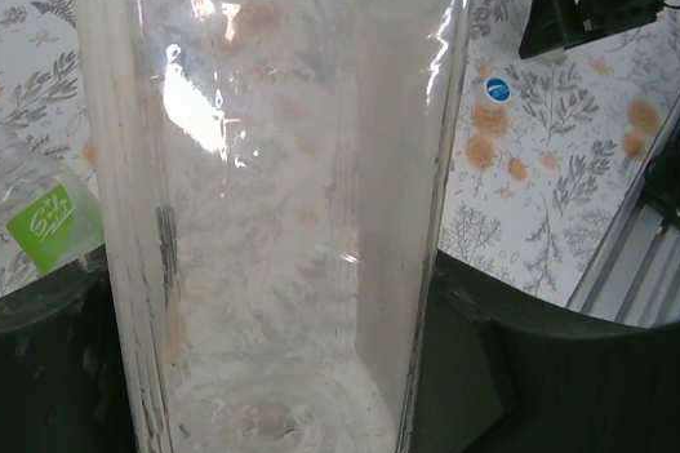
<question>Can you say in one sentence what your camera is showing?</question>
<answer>A clear, scuffed plastic container fills the middle of the view between dark gripper parts, with a green-labelled plastic bottle to the left and a small blue and white cap to the right.</answer>
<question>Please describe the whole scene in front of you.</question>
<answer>A transparent container with glossy reflections takes up the centre of the view, with dark gripper parts on both sides of it. Behind it is a white surface printed with grey foliage and orange-brown flowers, where a clear bottle with a green label and a small blue and white cap can be seen. Part of a black object is at the top right, and a grey ridged metal-looking structure runs along the right edge.</answer>
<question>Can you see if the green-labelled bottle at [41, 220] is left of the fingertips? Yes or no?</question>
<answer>Yes</answer>
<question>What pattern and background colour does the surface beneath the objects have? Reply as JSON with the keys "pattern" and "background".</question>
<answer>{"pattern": "leaves and flowers", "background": "white"}</answer>
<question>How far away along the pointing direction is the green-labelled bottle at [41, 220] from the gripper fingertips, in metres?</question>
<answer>0.091m</answer>
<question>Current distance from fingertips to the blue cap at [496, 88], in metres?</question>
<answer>0.398m</answer>
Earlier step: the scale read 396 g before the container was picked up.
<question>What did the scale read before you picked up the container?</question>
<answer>The scale read 396 g.</answer>
